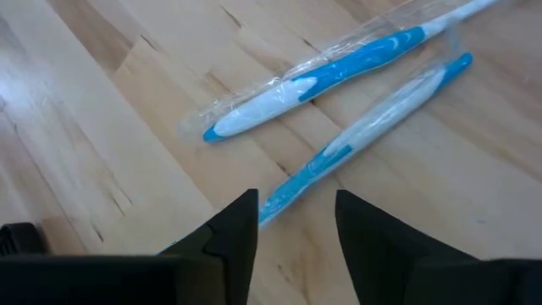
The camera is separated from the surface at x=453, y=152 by 4.5 inches.
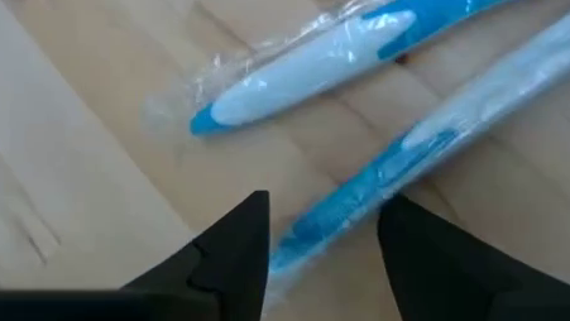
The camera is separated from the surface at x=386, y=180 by 4.0 inches.
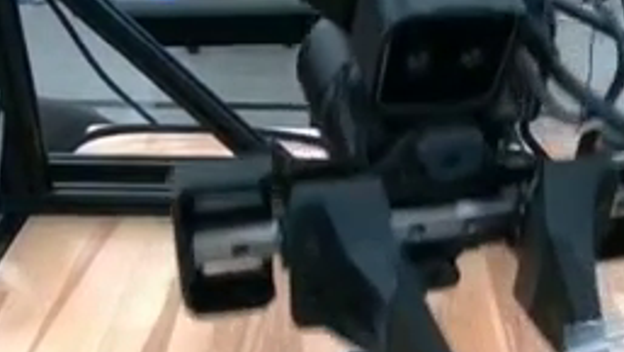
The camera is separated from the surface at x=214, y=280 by 10.6 inches.
